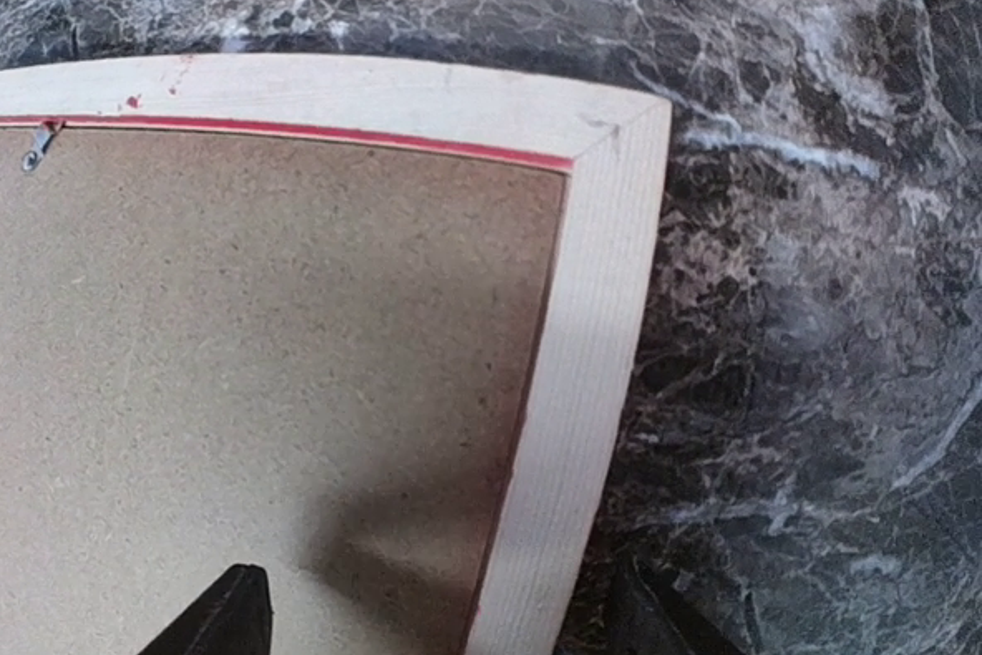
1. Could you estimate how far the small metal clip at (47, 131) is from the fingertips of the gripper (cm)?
It measures 15.6 centimetres.
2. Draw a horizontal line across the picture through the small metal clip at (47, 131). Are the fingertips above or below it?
In the picture, the fingertips are below the small metal clip at (47, 131).
